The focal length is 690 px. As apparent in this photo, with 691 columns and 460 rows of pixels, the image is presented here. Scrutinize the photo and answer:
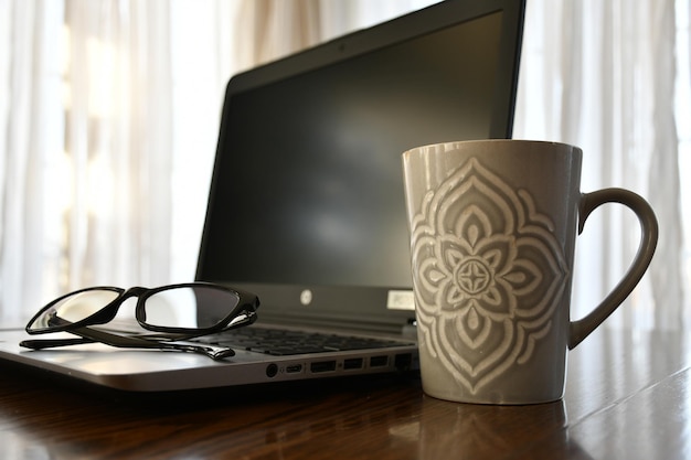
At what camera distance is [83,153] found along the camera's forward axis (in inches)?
76.3

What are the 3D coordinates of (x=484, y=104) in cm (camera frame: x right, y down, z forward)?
(13, -12, 66)

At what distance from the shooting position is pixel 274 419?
385 mm

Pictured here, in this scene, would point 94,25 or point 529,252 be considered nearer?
point 529,252

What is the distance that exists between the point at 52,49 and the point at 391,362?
1745 millimetres

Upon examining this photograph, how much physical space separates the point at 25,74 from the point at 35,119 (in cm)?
12

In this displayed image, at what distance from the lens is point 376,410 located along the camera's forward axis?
0.41 metres

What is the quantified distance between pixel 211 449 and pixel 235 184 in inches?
27.7

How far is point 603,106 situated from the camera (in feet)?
5.42

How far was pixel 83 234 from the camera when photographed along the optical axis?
1.94m

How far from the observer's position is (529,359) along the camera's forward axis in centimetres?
42

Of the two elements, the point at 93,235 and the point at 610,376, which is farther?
the point at 93,235

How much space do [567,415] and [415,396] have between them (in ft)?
0.33

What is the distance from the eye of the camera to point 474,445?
0.33 m

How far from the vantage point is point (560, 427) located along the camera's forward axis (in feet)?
1.20

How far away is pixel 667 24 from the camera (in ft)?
5.14

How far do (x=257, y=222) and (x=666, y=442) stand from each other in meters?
0.68

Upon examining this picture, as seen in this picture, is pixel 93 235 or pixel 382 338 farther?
pixel 93 235

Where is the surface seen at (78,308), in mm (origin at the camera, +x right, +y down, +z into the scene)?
(-216, 64, 560)

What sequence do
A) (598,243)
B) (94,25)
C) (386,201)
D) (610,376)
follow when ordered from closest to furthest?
(610,376), (386,201), (598,243), (94,25)

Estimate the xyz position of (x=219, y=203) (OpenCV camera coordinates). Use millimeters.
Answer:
(-188, -39, 1023)

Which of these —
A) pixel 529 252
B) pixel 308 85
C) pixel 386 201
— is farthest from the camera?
pixel 308 85

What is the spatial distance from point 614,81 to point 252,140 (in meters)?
1.05
